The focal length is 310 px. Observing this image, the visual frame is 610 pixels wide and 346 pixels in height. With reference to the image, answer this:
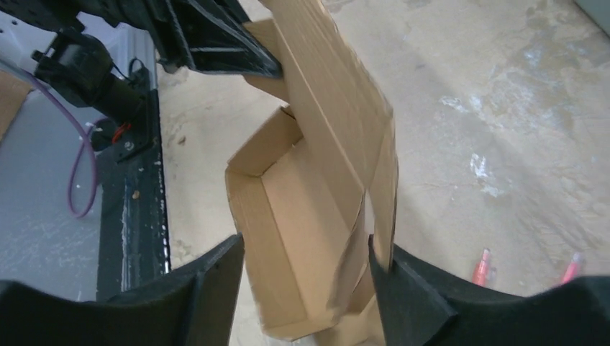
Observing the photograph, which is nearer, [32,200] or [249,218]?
[249,218]

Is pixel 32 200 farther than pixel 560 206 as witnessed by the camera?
Yes

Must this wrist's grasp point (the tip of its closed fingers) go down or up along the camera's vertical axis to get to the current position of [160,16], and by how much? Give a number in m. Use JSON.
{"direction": "up", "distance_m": 0.151}

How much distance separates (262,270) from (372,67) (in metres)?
0.27

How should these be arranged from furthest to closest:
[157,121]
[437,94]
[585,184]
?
[157,121] > [437,94] > [585,184]

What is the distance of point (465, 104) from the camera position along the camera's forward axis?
31.7cm

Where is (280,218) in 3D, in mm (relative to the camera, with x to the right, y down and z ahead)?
(-33, 44, 342)

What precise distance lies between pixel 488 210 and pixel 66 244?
558mm

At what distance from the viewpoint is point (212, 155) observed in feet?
1.41

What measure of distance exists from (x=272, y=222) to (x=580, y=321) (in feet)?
1.02

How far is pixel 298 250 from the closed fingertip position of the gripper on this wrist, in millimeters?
178

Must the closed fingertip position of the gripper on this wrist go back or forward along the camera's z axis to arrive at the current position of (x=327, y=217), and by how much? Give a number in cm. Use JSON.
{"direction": "forward", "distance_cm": 16.9}

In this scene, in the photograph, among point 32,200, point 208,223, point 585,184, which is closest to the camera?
point 585,184

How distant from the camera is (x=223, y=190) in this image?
1.297ft

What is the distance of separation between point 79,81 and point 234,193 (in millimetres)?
291

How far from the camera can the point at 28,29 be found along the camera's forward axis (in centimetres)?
38.0

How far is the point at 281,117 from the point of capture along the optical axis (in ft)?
1.06

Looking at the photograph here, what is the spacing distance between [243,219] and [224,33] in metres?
0.17

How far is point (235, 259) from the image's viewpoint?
13.0cm

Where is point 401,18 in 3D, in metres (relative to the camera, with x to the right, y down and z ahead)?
(0.117, -0.204, 0.399)

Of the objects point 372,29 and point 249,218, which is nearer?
point 249,218

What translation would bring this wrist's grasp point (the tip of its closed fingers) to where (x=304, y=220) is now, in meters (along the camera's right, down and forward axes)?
(-0.005, 0.019, 0.180)

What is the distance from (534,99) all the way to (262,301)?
31.2 cm

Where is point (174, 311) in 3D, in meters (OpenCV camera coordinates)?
(-0.032, 0.031, 0.073)

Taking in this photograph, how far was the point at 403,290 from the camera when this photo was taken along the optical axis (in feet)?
0.32

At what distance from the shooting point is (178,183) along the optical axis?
433 millimetres

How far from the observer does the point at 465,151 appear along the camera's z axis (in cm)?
29.8
